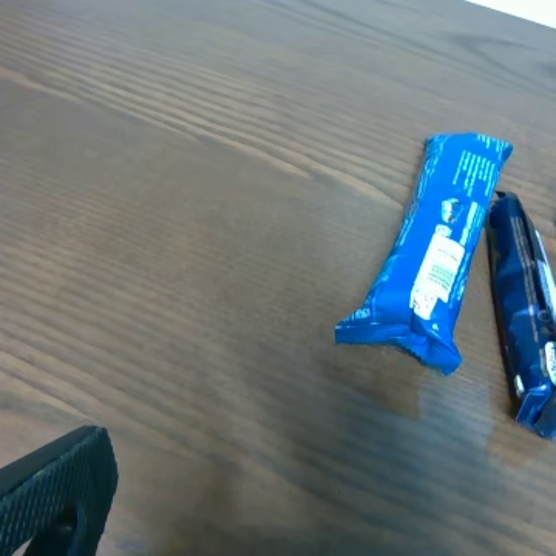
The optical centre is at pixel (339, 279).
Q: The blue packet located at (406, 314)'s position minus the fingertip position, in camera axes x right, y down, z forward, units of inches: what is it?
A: (1.2, -0.7, 4.8)
